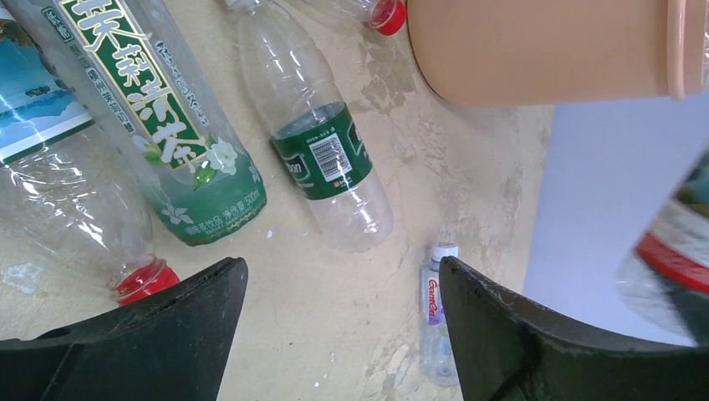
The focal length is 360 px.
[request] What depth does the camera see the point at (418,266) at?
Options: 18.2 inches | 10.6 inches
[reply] 18.2 inches
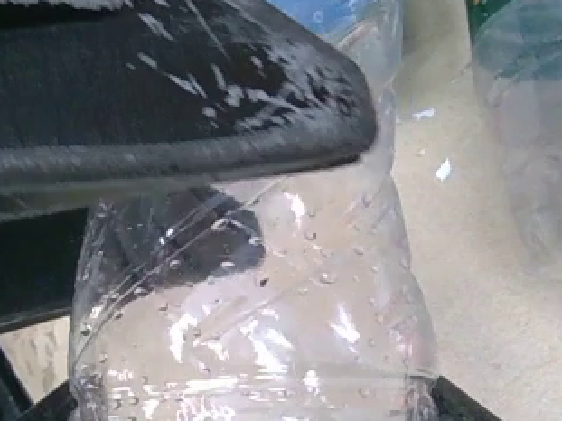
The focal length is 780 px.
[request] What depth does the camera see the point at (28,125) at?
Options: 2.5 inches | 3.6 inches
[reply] 3.6 inches
